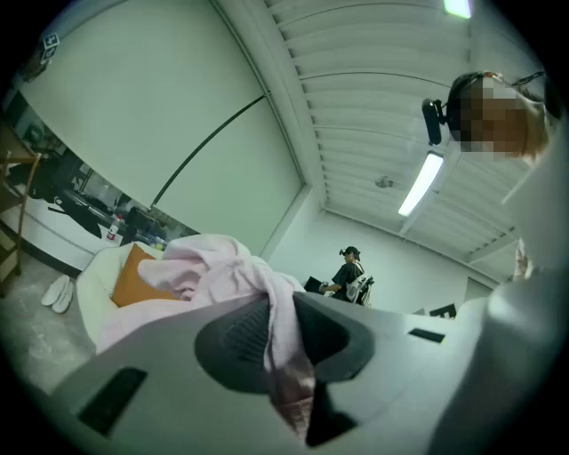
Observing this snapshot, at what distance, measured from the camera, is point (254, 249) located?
6.809 feet

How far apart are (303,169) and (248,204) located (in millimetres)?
1229

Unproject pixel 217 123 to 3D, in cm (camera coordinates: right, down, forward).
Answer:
(-62.0, -96.8, 99.1)

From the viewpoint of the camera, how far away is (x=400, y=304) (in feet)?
6.44

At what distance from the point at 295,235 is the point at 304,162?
136.7 centimetres

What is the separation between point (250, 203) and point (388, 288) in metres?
3.02

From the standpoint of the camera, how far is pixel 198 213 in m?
1.19

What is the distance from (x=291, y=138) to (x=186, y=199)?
1631mm

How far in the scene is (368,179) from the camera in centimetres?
198.6

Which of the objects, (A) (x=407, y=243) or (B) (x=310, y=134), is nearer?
(B) (x=310, y=134)

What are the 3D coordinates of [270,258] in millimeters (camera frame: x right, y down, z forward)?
(-218, 501, 2160)

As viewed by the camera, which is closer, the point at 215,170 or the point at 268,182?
the point at 215,170

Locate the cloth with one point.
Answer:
[222,261]

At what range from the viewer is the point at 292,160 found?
2.05 m

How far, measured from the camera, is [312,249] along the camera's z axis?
2945 mm

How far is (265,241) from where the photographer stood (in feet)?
7.31

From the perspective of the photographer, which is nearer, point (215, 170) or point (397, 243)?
point (215, 170)

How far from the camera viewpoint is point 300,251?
9.807ft
